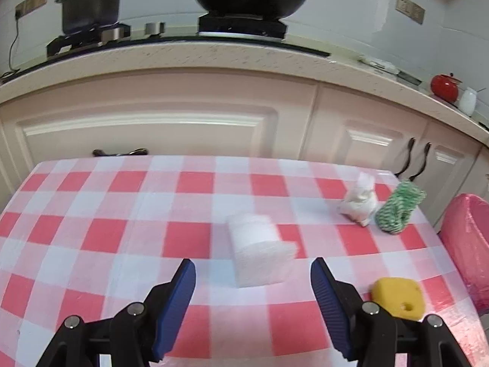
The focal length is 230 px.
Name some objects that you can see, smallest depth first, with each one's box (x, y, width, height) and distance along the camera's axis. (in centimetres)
white paper roll: [228, 214, 69, 73], 20.1 cm
yellow sponge: [371, 277, 54, 43], 20.1 cm
green mesh cloth: [375, 180, 51, 54], 29.9 cm
crumpled white tissue: [339, 172, 41, 55], 30.3 cm
black gas stove: [44, 14, 286, 50], 43.5 cm

